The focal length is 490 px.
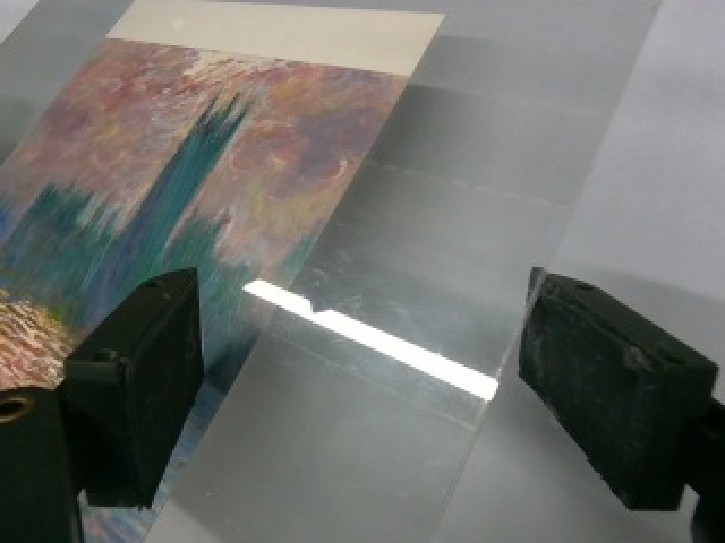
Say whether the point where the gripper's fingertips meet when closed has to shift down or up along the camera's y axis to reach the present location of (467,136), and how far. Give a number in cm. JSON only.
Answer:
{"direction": "up", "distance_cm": 4.4}

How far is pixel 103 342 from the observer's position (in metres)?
0.065

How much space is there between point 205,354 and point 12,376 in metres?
0.049

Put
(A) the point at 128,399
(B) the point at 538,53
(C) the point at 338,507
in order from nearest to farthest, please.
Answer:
(A) the point at 128,399
(C) the point at 338,507
(B) the point at 538,53

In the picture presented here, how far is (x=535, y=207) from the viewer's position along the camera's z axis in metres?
0.132

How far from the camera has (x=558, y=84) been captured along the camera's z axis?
14.4cm

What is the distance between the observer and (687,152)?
0.128 m

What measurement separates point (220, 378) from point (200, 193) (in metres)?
0.055

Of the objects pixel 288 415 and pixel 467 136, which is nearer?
pixel 288 415

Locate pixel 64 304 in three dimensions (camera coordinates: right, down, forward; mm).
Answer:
(-80, 9, 125)

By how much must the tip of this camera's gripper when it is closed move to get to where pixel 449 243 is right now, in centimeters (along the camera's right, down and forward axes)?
(2.1, -1.3, 0.3)

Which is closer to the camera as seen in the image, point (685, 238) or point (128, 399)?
point (128, 399)

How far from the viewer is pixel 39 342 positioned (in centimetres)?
11.0

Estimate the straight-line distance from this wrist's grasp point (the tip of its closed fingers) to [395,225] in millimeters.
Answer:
21

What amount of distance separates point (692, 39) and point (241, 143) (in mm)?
122

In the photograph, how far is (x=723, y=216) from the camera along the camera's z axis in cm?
12.1

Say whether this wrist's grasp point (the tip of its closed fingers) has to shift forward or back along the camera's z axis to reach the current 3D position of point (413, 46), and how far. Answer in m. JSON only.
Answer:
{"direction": "forward", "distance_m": 0.021}

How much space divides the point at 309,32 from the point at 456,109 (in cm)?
5.0

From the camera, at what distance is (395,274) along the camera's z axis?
111 mm

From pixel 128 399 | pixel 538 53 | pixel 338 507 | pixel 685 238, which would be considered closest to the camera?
pixel 128 399

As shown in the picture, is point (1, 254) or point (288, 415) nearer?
point (288, 415)

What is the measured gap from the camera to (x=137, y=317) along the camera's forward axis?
73 mm

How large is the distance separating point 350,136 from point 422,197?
0.079 ft

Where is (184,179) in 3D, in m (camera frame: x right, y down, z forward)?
(-0.049, -0.025, 0.133)

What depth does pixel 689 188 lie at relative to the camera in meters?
0.126

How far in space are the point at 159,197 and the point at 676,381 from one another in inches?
4.80

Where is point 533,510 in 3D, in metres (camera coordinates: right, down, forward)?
(0.039, 0.055, 0.116)
